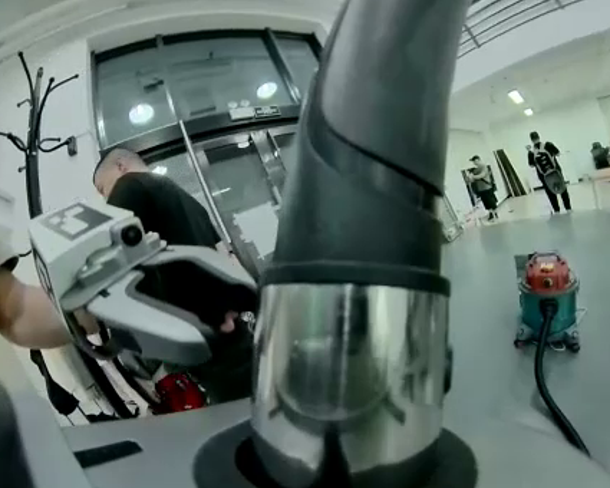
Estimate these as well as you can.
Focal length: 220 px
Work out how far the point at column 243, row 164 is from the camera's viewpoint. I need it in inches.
103.1 in

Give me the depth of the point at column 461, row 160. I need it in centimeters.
447.3 cm

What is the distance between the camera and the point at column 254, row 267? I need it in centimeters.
247.2 cm

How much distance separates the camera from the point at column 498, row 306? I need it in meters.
1.179 m

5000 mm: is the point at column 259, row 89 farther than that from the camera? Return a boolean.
False

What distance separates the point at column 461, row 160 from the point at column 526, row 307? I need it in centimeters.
517.5 cm

